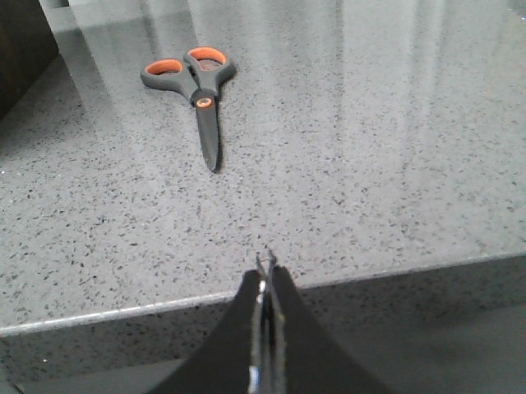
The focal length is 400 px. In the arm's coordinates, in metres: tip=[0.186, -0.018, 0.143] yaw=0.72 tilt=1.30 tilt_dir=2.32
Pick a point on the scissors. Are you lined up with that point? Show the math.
Scissors: pixel (198, 82)
Going straight down, the gripper lands at: (282, 365)
Error right in the picture ≈ -0.053 m
Error up in the picture ≈ 0.238 m
Picture right, in the arm's axes = (cos(yaw), sin(yaw)) = (cos(0.72), sin(0.72)) = (0.752, 0.659)
Picture up, in the arm's axes = (-sin(yaw), cos(yaw)) = (-0.659, 0.752)
Move = error right × picture right + error up × picture up = -0.053 × (0.752, 0.659) + 0.238 × (-0.659, 0.752) = (-0.197, 0.144) m
Goal = tip + move = (0.186, -0.018) + (-0.197, 0.144) = (-0.011, 0.126) m
Distance to move = √((-0.197)² + 0.144²) = 0.244 m
Lined up (within 0.02 m)? 0.244 ≥ 0.02, so no
